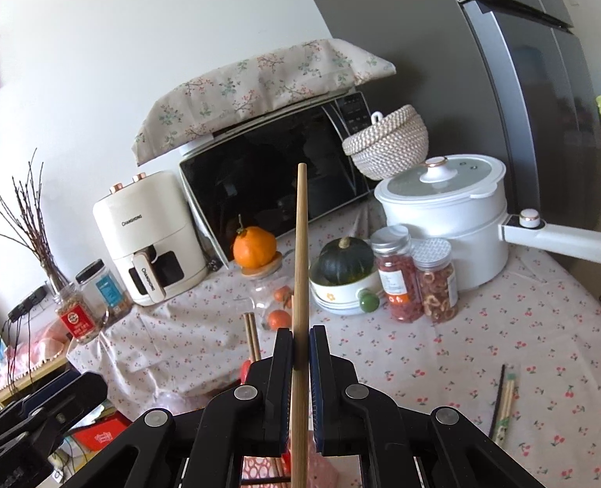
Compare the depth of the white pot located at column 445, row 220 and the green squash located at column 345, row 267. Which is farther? The green squash
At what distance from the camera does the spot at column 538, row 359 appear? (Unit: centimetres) 25.4 centimetres
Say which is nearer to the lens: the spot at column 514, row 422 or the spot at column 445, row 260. The spot at column 514, row 422
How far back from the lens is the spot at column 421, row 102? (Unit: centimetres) 68.3 centimetres
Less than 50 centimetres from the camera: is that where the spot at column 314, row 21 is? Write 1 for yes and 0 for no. 0
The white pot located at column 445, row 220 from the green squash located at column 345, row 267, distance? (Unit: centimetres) 19.0 centimetres
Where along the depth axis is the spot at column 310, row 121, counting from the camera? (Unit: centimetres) 60.5 centimetres
